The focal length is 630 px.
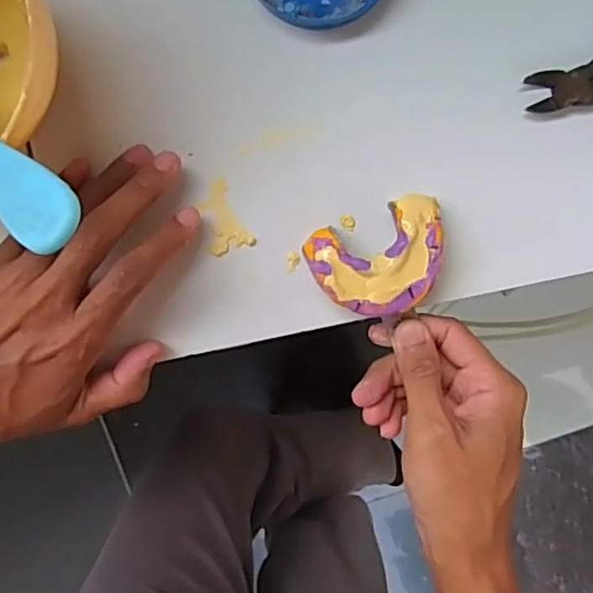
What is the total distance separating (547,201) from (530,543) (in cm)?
111.0

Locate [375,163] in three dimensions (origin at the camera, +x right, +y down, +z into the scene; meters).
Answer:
(0.042, -0.071, 0.326)

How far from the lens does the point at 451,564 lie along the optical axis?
31.4 cm

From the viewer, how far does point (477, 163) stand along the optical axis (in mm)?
323

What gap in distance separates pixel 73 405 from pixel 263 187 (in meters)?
0.144

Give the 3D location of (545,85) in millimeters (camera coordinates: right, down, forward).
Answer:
(129, -110, 310)

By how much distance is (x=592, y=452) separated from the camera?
1218 mm

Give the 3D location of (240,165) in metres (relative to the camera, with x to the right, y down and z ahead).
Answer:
(-0.029, -0.069, 0.323)

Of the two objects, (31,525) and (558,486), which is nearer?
(558,486)

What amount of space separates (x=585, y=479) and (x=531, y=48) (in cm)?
112.2

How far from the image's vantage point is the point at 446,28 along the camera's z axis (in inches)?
11.98

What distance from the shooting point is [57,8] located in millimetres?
304

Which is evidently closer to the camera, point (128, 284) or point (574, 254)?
point (128, 284)

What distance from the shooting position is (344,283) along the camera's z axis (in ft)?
1.036

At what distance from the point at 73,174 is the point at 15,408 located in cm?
11.5

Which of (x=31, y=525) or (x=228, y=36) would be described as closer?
(x=228, y=36)

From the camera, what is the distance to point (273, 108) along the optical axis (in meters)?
0.319

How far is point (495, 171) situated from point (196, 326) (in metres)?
0.177

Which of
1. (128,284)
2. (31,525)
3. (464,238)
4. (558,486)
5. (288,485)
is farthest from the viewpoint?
(31,525)

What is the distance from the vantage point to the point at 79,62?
312 mm

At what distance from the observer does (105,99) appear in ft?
1.037

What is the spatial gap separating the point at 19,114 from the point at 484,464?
0.256 metres

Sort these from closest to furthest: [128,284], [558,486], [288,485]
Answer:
[128,284] < [288,485] < [558,486]
